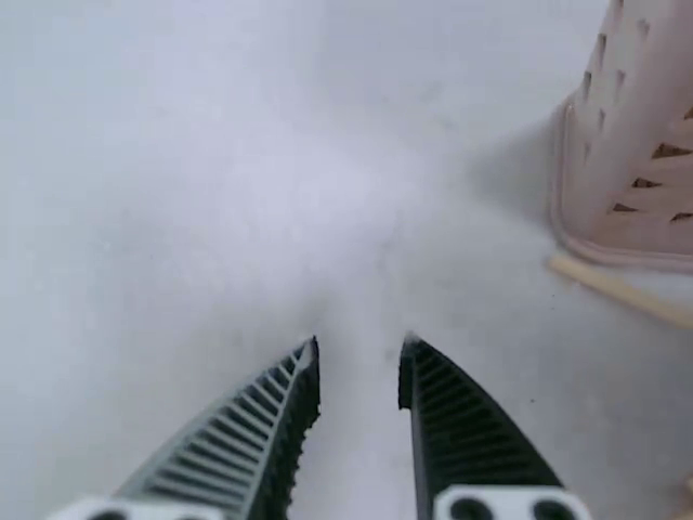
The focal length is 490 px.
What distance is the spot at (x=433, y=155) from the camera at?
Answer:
The camera is 0.190 meters from the spot at (x=433, y=155).
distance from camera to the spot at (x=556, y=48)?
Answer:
The depth is 0.195 meters.
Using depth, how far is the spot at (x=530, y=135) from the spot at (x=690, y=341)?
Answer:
Close to 0.088 meters.
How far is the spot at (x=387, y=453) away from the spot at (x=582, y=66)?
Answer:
~0.161 meters
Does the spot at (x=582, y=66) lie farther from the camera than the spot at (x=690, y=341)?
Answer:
yes
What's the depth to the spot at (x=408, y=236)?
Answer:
Around 0.183 meters.
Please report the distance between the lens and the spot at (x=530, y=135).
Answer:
Its depth is about 0.186 meters.
